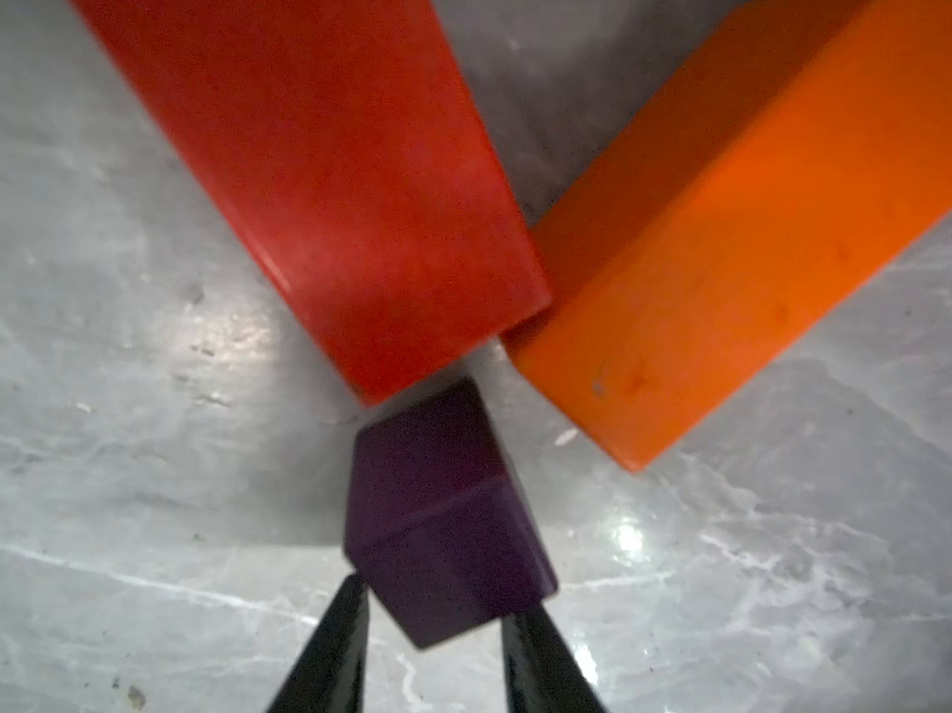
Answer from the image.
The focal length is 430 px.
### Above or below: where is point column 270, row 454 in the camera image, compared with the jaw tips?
above

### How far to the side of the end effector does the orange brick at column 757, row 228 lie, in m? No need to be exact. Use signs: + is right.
+0.04

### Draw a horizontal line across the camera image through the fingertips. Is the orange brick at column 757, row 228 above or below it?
above

